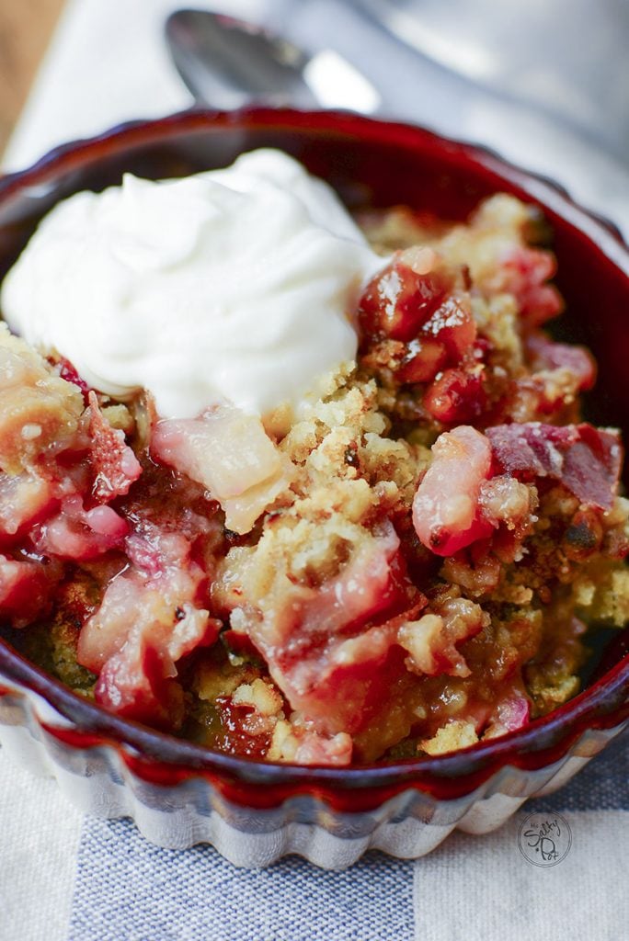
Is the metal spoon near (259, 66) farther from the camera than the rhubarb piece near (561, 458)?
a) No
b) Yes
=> b)
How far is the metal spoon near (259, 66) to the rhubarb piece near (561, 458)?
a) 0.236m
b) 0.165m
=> b)
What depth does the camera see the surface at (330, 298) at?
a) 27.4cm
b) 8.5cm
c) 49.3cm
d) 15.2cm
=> a)
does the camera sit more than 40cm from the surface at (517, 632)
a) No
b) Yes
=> a)
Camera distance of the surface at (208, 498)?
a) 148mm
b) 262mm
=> b)
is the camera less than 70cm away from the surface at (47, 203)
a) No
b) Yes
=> b)
